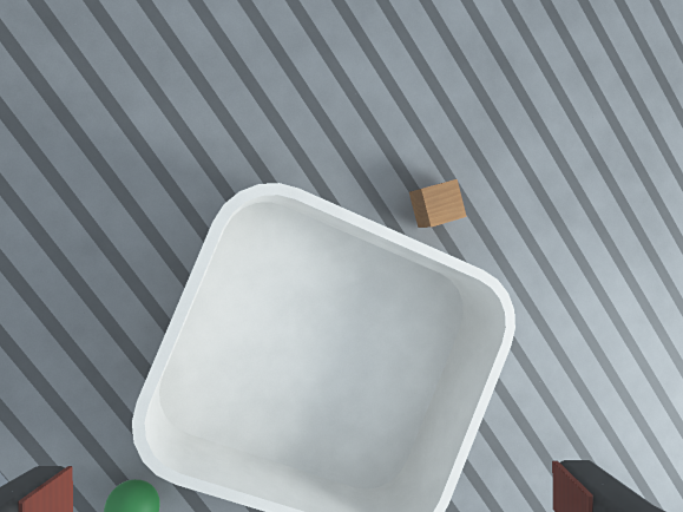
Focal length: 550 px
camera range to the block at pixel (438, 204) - 452 mm.
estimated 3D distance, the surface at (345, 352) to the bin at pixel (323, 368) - 23 mm.
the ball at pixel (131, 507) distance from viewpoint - 406 mm.
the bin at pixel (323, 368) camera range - 467 mm.
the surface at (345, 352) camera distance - 470 mm.
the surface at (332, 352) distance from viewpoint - 468 mm.
